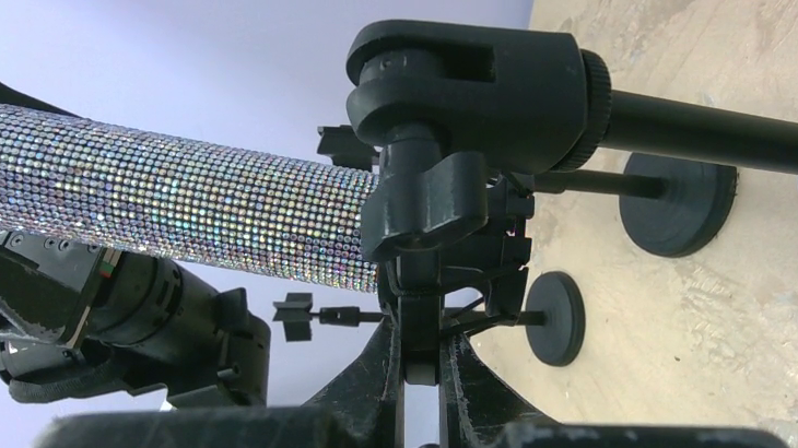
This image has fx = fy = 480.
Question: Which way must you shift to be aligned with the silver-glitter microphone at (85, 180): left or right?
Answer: Left

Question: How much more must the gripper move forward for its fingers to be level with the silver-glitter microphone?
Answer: Approx. 2.7 cm

